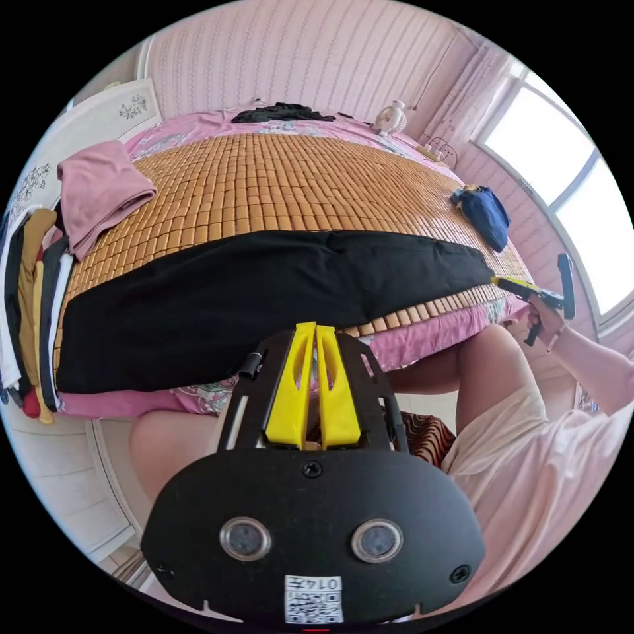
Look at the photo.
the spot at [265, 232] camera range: 27.0 cm.
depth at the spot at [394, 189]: 48.6 cm.
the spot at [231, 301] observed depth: 22.2 cm.
